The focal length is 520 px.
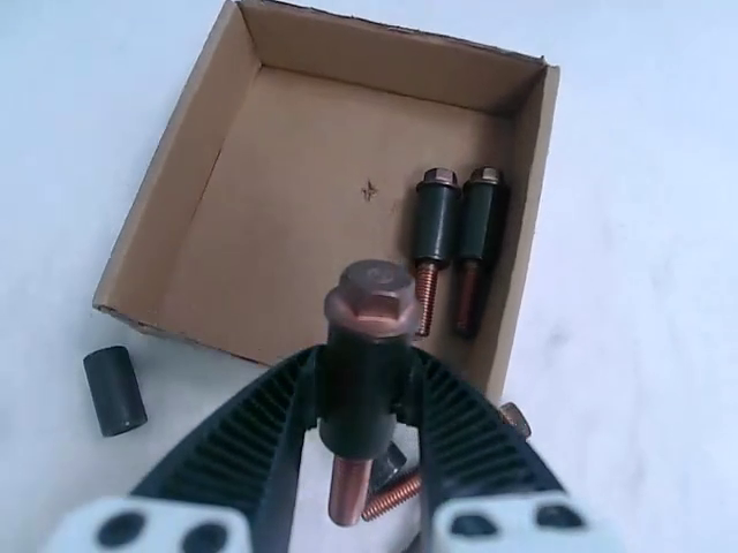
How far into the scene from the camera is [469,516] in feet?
0.248

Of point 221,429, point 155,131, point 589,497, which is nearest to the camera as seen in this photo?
point 221,429

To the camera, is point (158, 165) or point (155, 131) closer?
point (158, 165)

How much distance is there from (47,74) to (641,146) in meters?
0.323

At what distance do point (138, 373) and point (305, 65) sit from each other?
0.170m

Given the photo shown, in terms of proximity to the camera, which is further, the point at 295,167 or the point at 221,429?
the point at 295,167

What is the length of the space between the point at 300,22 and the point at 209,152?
75mm

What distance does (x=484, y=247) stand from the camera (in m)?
0.224

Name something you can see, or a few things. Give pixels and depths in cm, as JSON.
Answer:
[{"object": "cardboard box", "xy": [287, 232], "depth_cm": 24.9}]

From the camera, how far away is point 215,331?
0.234m

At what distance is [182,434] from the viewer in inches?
8.84

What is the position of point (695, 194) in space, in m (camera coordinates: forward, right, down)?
(0.252, 0.153, -0.040)

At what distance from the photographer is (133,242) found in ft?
0.685

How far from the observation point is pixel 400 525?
0.690 ft

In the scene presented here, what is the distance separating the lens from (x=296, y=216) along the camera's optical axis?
9.91 inches

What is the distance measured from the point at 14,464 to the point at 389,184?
0.680 feet

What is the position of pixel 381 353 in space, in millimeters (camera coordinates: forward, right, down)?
(109, 0, 16)

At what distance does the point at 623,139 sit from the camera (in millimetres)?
264
